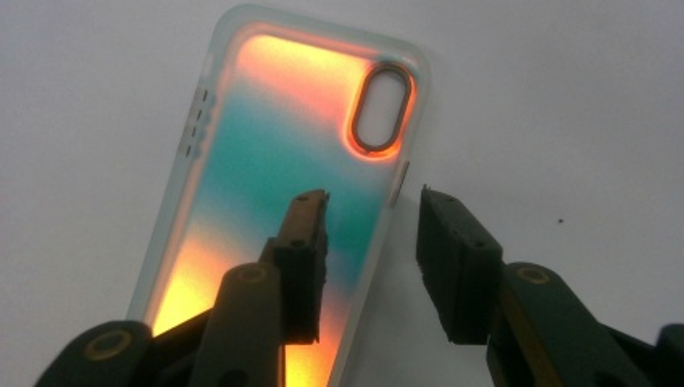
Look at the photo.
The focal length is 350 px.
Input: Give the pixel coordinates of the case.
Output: (266, 162)
